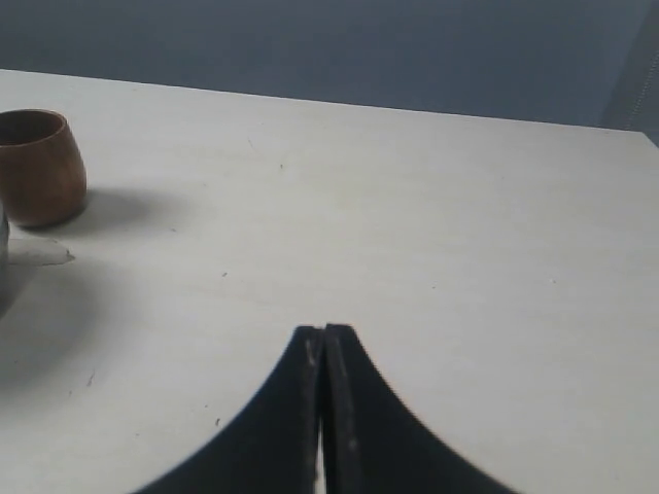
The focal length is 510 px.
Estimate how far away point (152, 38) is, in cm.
84.8
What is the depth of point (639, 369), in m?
0.340
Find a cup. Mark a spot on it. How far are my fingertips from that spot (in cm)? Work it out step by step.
Where the fingertips would meet: pixel (325, 360), depth ≈ 12.0 cm
Cup: pixel (42, 169), depth ≈ 37.9 cm
Forward = object depth − fingertip depth = 37.9 − 12.0 = 25.9 cm
Right of the fingertips ≈ -21.0 cm
Down from the fingertips ≈ -7.4 cm
Total distance = √(forward² + right² + down²) = √(25.9² + (-21.0)² + (-7.4)²) = 34.2 cm
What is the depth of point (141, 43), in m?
0.855
